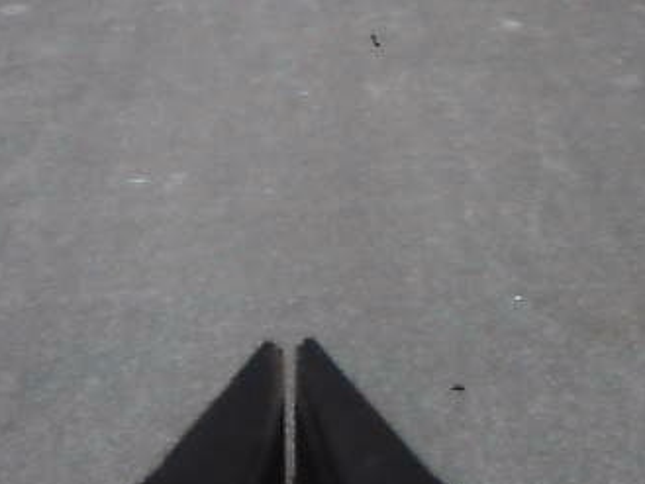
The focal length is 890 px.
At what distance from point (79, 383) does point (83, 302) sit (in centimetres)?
3.7

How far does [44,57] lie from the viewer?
0.463 m

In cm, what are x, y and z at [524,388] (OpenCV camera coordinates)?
(6.1, 4.4, 27.9)

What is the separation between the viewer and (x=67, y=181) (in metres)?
0.371

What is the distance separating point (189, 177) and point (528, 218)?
0.454 feet

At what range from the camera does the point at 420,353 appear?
0.955 ft

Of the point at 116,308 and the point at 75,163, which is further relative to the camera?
the point at 75,163

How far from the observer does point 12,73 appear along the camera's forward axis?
1.472 ft

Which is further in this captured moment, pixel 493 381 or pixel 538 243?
pixel 538 243

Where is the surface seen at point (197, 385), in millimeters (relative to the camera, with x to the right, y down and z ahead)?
(-39, 44, 281)

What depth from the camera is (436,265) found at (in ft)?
1.067

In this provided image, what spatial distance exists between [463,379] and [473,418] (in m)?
0.015

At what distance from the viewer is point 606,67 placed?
17.36 inches

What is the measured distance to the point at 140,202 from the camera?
357mm

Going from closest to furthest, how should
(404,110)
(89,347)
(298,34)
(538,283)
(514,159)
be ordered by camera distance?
1. (89,347)
2. (538,283)
3. (514,159)
4. (404,110)
5. (298,34)

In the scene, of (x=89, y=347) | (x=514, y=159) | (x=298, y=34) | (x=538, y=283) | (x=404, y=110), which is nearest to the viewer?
(x=89, y=347)

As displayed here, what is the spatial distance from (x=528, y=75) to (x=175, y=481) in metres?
0.383

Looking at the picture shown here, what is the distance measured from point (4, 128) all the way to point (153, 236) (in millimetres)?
117

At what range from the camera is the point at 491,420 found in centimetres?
27.0

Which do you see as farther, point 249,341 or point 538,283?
point 538,283

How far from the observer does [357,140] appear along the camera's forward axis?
0.393 metres

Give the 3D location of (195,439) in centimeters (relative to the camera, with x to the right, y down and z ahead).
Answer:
(-1.3, 2.0, 9.5)

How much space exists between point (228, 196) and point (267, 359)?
0.250 metres
